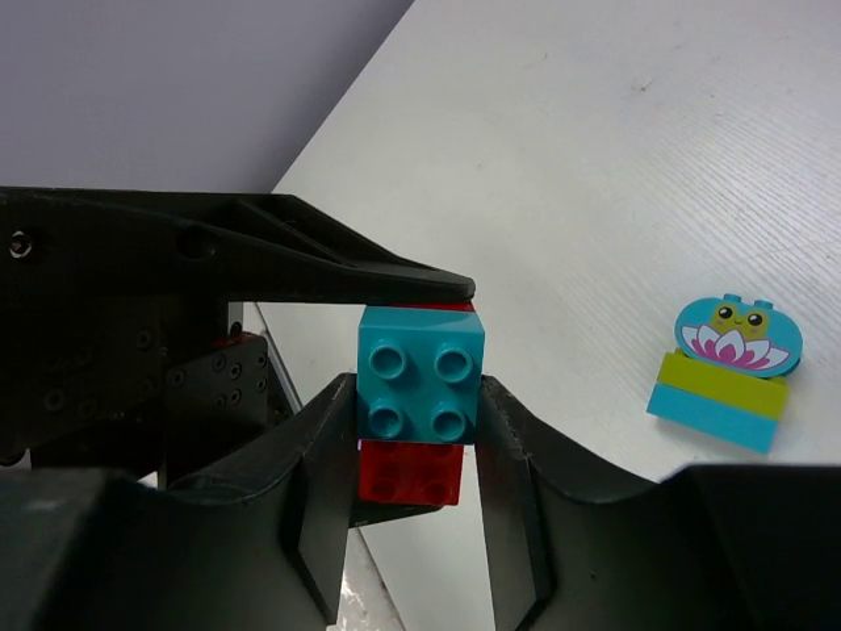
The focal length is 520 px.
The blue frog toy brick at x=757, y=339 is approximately 38mm in width.
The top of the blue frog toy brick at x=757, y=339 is 30mm above the tabletop.
